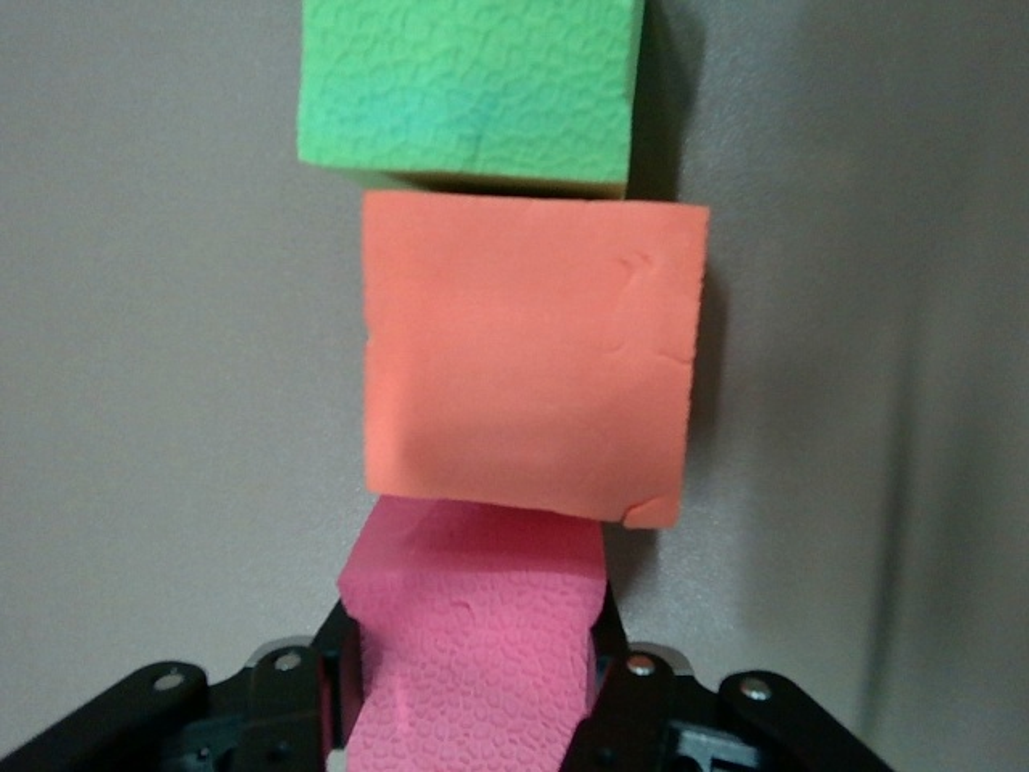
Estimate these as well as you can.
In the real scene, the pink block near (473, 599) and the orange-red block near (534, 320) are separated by 61 millimetres, point to point.
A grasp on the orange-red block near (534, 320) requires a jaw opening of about 60 millimetres.
